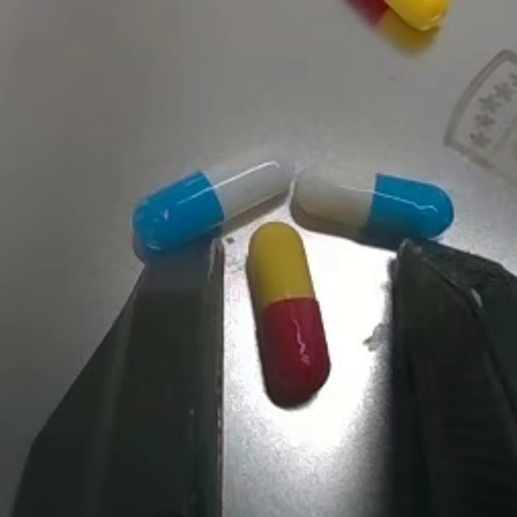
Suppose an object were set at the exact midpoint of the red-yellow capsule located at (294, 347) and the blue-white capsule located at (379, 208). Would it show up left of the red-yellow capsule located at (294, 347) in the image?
No.
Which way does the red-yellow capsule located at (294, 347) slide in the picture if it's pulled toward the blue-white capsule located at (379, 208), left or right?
Right.
